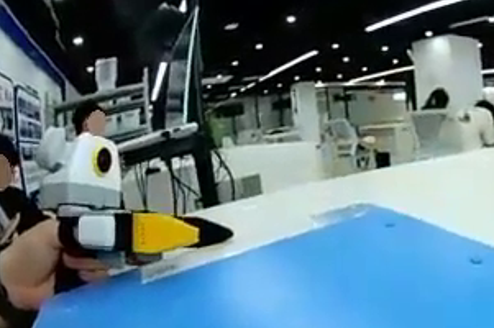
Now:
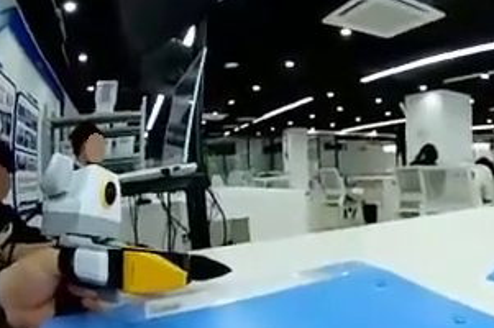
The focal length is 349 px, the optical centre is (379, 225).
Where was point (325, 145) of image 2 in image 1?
[334, 97]
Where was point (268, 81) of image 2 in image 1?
[270, 38]
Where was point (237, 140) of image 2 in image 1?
[244, 100]
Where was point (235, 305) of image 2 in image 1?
[243, 257]
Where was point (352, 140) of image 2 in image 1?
[360, 90]
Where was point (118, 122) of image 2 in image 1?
[121, 97]
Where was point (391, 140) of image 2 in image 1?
[400, 88]
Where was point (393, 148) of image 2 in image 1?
[402, 96]
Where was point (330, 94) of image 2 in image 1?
[335, 45]
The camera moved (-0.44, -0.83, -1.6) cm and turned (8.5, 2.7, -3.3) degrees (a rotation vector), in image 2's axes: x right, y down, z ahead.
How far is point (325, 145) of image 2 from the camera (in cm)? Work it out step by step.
Same point in image 1: (334, 97)
Lens distortion: too large to triangulate
Depth ≈ 529.5 cm
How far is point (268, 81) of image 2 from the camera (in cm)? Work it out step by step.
Same point in image 1: (270, 38)
Lens distortion: too large to triangulate
Depth ≈ 515.6 cm
